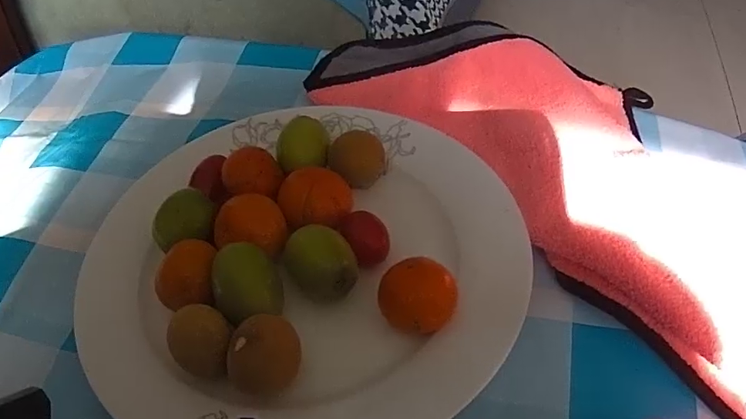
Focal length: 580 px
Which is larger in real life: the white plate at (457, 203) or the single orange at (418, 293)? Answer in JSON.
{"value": "white plate"}

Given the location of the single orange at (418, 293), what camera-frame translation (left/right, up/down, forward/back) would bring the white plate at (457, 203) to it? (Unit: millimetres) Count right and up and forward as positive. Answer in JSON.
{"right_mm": -15, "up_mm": -42, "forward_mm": -52}

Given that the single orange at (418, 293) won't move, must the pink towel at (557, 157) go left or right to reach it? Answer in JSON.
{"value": "left"}

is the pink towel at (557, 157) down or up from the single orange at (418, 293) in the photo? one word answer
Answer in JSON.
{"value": "up"}

